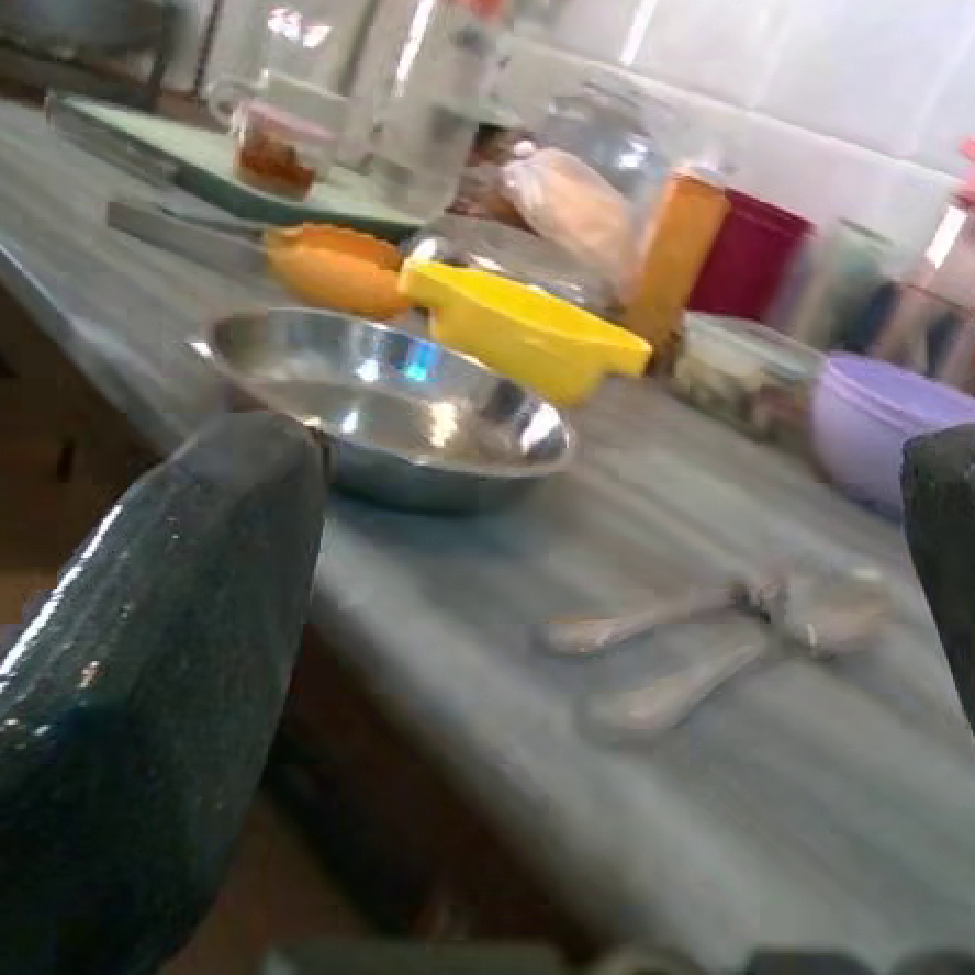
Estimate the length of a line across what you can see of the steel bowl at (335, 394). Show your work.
Physical size ≈ 13.7 cm
Edges: (200, 339), (542, 478)
Size in the image = √((542 - 200)² + (478 - 339)²) = 369 px
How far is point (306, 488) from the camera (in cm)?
9.1
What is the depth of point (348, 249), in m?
0.611
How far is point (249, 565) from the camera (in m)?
0.074
